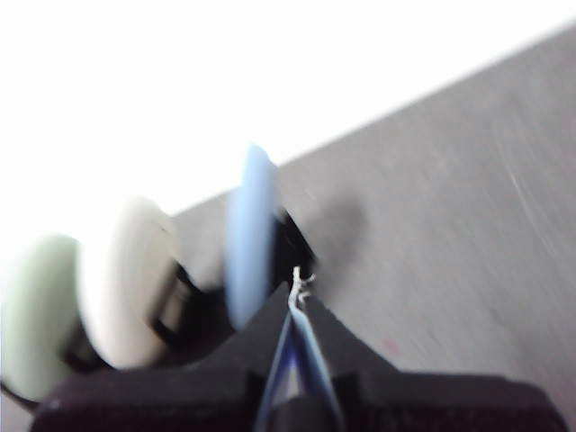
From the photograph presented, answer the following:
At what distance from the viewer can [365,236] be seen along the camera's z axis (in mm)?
503

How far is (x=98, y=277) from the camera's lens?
15.00 inches

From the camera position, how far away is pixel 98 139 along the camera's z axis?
2.674ft

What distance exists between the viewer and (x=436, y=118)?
2.175 ft

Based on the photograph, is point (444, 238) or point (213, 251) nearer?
point (444, 238)

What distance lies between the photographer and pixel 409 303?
0.387 metres

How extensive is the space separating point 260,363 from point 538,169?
18.36 inches

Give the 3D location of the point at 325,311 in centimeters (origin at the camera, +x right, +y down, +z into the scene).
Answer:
(0.8, 2.5, 10.4)

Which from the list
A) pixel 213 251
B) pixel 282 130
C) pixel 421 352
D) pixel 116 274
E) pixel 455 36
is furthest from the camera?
pixel 282 130

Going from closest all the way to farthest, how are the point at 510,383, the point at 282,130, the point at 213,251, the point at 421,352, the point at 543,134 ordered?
1. the point at 510,383
2. the point at 421,352
3. the point at 543,134
4. the point at 213,251
5. the point at 282,130

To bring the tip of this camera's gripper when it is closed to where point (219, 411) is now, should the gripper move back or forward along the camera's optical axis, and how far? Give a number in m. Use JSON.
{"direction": "back", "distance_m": 0.081}

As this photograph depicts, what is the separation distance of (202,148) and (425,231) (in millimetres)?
523

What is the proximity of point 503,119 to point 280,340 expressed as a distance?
57.9 cm

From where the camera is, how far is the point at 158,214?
496mm

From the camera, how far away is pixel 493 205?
0.437 meters

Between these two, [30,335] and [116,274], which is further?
[30,335]

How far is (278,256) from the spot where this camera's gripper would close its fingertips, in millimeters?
273

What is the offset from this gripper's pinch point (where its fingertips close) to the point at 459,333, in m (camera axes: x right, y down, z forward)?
(0.136, 0.072, 0.204)

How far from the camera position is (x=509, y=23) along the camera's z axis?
694 millimetres

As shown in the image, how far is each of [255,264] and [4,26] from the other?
67.4cm

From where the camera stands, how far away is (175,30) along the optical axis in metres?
0.689

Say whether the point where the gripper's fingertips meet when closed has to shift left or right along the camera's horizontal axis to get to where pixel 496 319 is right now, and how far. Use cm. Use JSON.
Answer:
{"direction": "right", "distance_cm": 16.3}

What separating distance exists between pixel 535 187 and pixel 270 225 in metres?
0.282

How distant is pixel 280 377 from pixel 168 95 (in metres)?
0.749

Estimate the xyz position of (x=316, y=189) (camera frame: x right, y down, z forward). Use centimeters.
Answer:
(3.5, -4.2, 66.6)

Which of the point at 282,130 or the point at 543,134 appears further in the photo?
the point at 282,130

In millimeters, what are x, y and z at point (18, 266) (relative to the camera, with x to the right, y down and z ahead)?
(-303, 57, 447)
